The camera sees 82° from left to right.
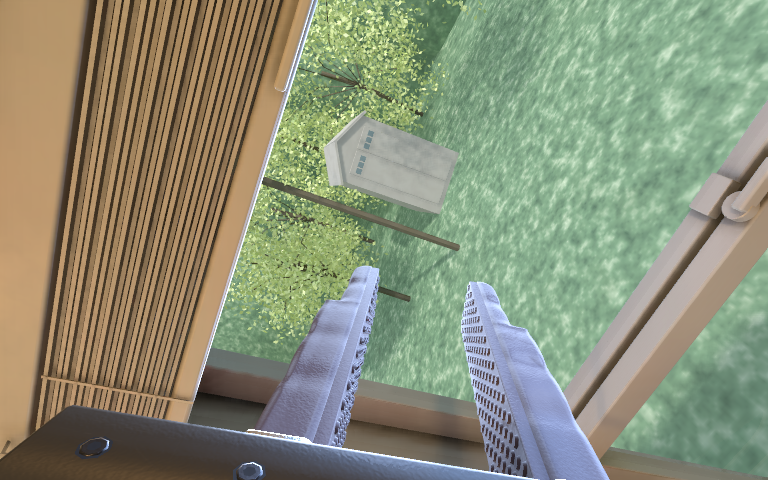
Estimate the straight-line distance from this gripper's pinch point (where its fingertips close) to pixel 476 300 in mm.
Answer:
34

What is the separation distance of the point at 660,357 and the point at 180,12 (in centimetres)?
52.7

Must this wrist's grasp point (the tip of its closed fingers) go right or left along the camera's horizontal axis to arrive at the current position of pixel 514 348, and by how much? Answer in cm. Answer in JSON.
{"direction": "right", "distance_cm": 2.4}

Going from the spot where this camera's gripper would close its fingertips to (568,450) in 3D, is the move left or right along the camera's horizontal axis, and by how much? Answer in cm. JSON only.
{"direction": "right", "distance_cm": 2.3}

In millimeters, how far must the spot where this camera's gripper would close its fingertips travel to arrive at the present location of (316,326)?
77

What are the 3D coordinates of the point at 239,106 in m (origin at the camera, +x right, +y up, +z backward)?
(-0.079, 0.073, -0.243)

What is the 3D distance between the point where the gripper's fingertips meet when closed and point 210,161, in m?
0.144

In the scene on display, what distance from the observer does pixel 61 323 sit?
283 millimetres

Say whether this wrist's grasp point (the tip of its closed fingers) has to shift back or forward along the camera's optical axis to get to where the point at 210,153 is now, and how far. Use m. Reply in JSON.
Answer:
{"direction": "forward", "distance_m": 0.053}

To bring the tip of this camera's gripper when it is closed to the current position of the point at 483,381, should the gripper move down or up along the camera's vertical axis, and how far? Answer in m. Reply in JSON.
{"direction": "down", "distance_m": 0.019}

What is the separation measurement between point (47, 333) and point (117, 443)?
284mm

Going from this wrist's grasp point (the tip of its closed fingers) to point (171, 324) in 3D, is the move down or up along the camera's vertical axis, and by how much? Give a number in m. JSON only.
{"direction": "down", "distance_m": 0.030}

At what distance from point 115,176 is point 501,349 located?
0.226 meters

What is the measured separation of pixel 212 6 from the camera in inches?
8.64

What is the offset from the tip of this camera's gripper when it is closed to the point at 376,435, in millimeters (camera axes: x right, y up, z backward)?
(-25, -190, -288)

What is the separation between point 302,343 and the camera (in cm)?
12.8

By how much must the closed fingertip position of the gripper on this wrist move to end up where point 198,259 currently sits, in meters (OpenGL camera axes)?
(-0.132, 0.015, -0.072)

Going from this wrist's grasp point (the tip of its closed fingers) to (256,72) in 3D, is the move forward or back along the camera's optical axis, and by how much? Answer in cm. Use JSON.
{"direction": "forward", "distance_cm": 3.0}

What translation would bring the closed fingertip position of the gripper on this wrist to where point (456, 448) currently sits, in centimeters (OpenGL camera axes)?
(6.8, -21.8, -31.8)

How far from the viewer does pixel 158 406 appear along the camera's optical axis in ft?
1.055
